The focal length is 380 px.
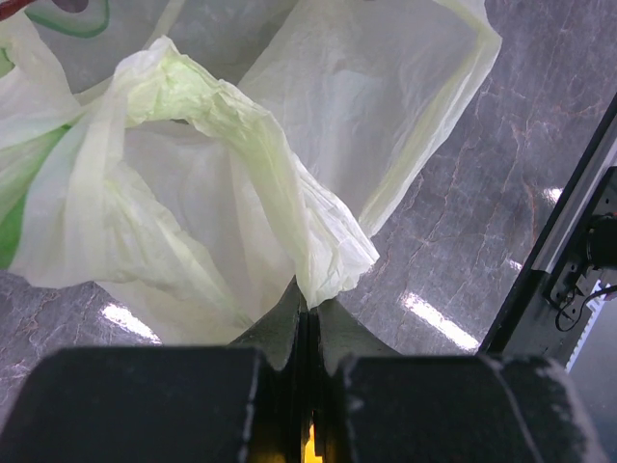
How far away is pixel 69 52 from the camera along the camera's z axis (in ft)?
0.80

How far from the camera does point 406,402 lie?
31mm

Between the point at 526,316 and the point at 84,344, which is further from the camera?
the point at 526,316

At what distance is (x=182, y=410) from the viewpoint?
0.03 metres

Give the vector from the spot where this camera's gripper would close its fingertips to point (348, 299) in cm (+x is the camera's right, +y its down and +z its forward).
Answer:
(3.3, 4.2, 19.7)

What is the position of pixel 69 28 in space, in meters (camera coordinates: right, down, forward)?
(-0.158, -0.132, 0.242)

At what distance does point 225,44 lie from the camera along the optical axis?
0.925ft

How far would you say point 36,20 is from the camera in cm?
23.4

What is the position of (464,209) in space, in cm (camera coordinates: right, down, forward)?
(15.6, -2.4, 39.2)

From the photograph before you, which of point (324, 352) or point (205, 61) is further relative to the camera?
point (205, 61)

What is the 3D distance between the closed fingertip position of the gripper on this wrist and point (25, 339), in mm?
221

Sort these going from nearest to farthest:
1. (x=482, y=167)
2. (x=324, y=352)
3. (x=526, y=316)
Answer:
1. (x=324, y=352)
2. (x=482, y=167)
3. (x=526, y=316)

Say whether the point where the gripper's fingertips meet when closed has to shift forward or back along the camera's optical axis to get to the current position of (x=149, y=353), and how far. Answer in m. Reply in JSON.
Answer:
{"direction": "back", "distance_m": 0.116}

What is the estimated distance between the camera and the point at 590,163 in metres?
0.47

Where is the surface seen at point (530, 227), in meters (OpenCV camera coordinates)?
(0.252, -0.006, 0.437)

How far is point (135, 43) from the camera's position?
0.26 metres

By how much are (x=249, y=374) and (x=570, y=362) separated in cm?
58.6

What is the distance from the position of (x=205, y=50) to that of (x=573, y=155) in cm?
43.7

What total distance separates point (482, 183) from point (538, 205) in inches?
3.74

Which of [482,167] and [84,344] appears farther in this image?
[482,167]

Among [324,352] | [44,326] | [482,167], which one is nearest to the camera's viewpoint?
[324,352]

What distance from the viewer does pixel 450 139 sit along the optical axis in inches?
14.81

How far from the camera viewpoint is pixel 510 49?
0.40 meters

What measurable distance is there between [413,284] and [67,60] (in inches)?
13.09

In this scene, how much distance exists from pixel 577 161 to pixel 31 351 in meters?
0.58

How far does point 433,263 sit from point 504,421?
368 millimetres

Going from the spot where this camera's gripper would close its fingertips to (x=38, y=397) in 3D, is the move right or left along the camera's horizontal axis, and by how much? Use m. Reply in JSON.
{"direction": "left", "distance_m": 0.021}
